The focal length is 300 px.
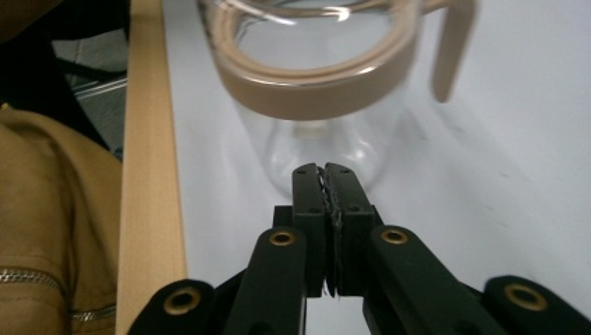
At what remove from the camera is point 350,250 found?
2.96 inches

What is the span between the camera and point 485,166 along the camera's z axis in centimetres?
16.8

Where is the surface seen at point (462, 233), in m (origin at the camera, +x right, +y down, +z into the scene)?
(0.084, 0.034, 0.152)

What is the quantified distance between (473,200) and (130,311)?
0.626 feet

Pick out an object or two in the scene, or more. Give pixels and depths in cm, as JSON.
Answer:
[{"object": "tan sleeve", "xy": [49, 210], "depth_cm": 19.4}]

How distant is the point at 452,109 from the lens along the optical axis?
19.0 centimetres

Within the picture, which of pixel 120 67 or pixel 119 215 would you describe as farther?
pixel 120 67

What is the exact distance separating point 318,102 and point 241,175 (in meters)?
0.101

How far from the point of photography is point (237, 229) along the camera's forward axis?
0.554 feet

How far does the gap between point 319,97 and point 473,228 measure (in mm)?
113

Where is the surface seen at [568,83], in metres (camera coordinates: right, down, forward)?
(0.171, -0.053, 0.188)

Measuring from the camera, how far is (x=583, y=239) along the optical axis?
0.143 meters

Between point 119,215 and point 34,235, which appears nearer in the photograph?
point 34,235

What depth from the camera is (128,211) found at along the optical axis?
0.194 meters

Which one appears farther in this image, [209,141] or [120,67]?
[120,67]

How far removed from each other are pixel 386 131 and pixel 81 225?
0.221m

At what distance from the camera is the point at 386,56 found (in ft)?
0.301

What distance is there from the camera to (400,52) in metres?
0.094
